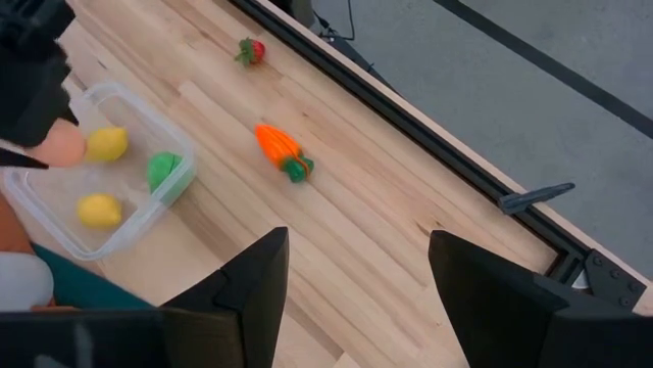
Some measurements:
Query: vertical offset of the small red strawberry from the tool axis in the gripper's frame? Use m. No need to be exact. Leave out the unit. Use signs: + is down.
Result: -0.07
Query: I need to center on the small red strawberry. Shift left or right?
Result: left
Query: What advance is still needed to bring the fingertips level with the small red strawberry? Use m. No need to be exact. Leave out the unit.
Result: 0.40
